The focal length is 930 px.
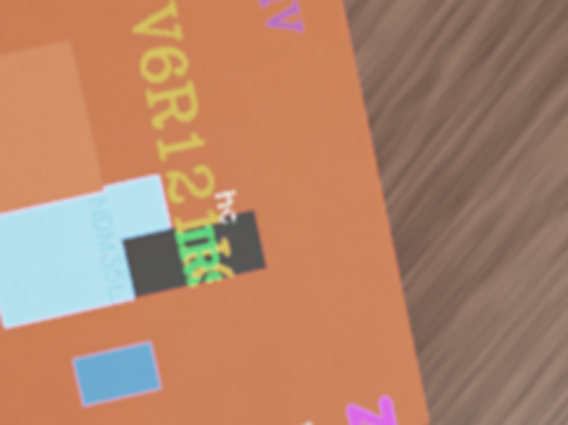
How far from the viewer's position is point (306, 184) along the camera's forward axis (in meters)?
0.21

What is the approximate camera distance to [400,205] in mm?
252

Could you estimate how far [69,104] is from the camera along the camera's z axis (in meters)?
0.21

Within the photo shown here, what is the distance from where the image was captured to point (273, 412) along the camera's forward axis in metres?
0.22

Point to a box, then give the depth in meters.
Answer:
[111, 214], 0.209 meters

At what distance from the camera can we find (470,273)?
0.26 metres

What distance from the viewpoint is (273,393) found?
0.22 metres

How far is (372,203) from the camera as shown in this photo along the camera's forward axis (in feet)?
0.71
